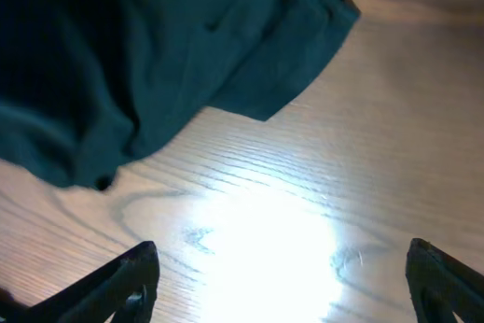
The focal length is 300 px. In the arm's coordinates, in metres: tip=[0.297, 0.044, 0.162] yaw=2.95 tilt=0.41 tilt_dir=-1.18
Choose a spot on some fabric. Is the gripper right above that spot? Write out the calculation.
Fabric: at (111, 58)
Going straight down, the gripper lands at: (327, 176)
Gap right in the picture ≈ -0.212 m
Gap up in the picture ≈ 0.109 m
Picture right, in the arm's axes = (cos(yaw), sin(yaw)) = (cos(2.95), sin(2.95)) = (-0.982, 0.190)
Picture up, in the arm's axes = (-sin(yaw), cos(yaw)) = (-0.190, -0.982)
Move = gap right * picture right + gap up * picture up = -0.212 * (-0.982, 0.190) + 0.109 * (-0.190, -0.982) = (0.187, -0.147) m
New position = tip + move = (0.297, 0.044) + (0.187, -0.147) = (0.484, -0.103) m
Length of the move = sqrt(0.187^2 + (-0.147)^2) = 0.238 m
Lined up (within 0.02 m)? 0.238 >= 0.02, so no
